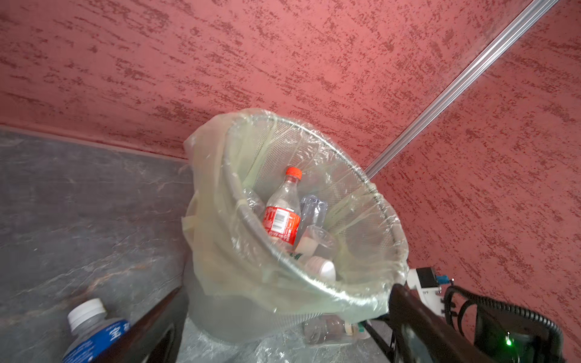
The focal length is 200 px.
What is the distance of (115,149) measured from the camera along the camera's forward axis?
1.475 ft

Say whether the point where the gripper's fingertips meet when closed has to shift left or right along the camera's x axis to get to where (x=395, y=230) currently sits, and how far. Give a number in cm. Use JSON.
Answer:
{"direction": "right", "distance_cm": 15.3}

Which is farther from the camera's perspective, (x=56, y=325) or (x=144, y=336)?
(x=56, y=325)

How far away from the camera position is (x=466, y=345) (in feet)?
0.20

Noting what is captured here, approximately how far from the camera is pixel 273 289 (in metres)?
0.17

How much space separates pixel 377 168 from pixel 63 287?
3.076 feet

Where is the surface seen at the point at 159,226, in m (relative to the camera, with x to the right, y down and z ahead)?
(-0.254, 0.084, 0.401)

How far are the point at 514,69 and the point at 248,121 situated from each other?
80.8 centimetres

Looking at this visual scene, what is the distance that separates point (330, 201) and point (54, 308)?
1.391 feet

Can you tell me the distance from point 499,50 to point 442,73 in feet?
0.53

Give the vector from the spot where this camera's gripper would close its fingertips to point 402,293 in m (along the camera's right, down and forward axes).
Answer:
(0.049, -0.007, -0.009)

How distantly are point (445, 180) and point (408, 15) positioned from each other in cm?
49.2

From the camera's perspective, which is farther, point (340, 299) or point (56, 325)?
point (56, 325)

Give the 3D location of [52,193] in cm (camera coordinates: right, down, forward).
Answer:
(-39.6, 2.1, 34.1)

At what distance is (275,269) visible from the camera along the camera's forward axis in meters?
0.16

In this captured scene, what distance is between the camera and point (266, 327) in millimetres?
283

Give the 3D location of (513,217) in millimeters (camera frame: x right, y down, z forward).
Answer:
(614, 96, 555)

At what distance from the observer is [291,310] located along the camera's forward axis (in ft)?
0.54

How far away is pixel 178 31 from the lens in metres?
0.36

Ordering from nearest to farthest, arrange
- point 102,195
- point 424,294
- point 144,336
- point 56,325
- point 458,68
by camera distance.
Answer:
point 144,336, point 56,325, point 424,294, point 102,195, point 458,68

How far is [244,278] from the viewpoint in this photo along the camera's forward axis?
6.94 inches

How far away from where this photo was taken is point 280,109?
1.766 ft

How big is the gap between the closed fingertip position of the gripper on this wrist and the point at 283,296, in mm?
84

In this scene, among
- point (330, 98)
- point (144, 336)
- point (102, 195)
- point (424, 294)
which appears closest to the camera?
point (144, 336)

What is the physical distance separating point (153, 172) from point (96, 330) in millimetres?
302

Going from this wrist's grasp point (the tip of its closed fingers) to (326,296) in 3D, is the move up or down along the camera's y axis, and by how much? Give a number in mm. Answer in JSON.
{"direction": "down", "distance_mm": 34}
